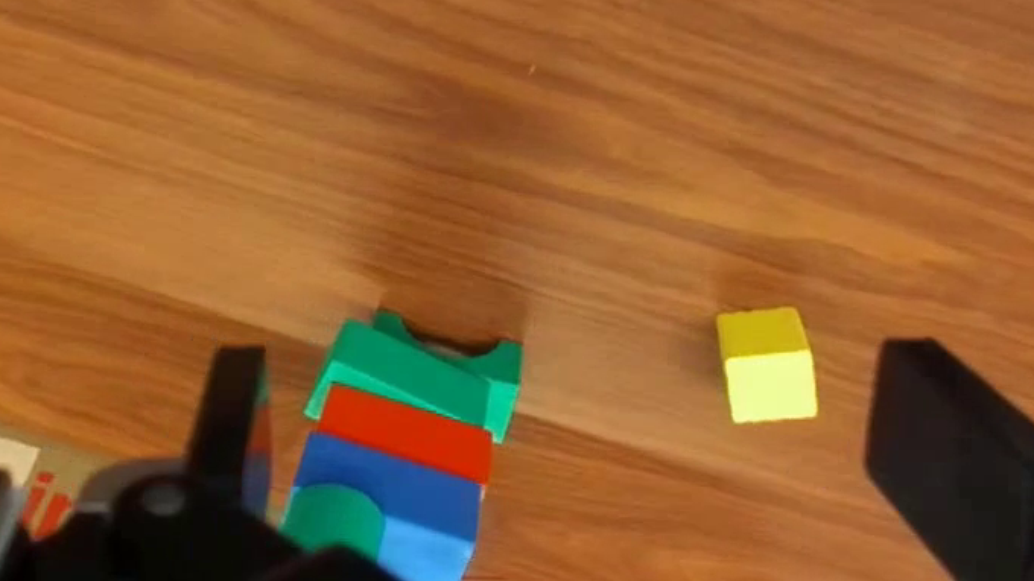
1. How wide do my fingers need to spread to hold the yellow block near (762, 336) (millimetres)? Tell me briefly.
In reality, the yellow block near (762, 336) is 30 millimetres wide.
